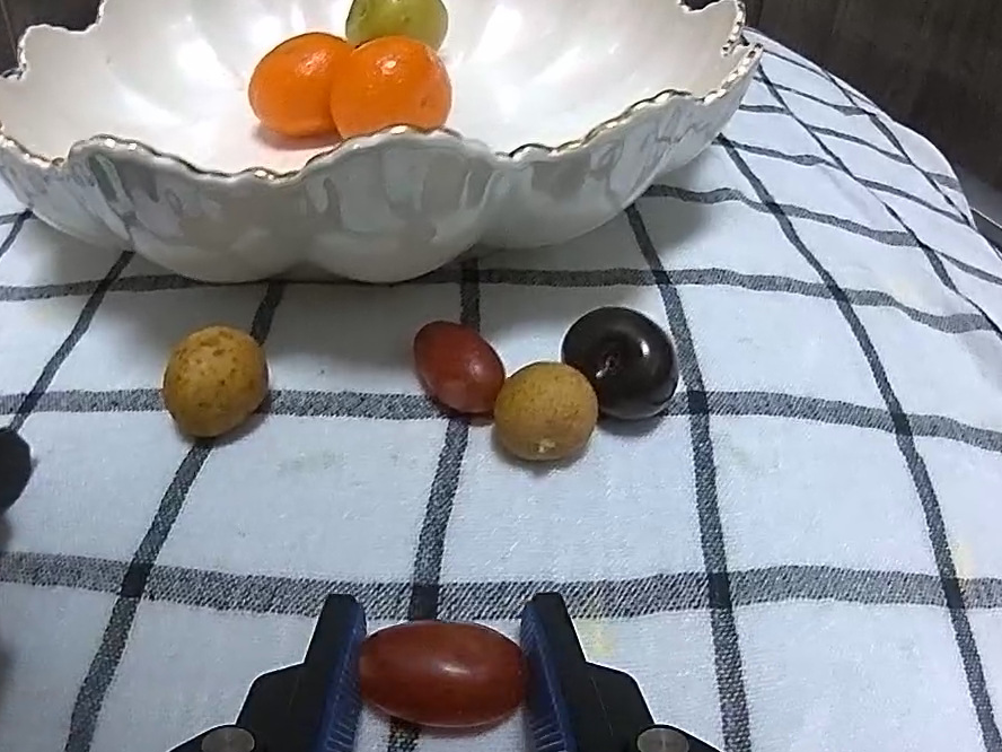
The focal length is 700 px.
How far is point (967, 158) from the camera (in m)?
0.37
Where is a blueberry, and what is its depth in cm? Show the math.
Location: (616, 348)
Opposite edges: (589, 312), (662, 410)
Span in pixels = √((662 − 589)² + (410 − 312)²) = 122 px
Actual span ≈ 2.8 cm
Depth = focal length × actual span / span in pixels = 700 × 2.8 / 122 = 16.1 cm
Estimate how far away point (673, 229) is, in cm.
22.2
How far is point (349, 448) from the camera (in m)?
0.16
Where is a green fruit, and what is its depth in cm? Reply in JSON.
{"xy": [390, 7], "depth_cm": 27.0}
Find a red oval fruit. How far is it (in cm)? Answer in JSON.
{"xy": [434, 674], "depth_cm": 10.8}
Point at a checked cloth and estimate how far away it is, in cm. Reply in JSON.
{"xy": [905, 542], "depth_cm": 13.7}
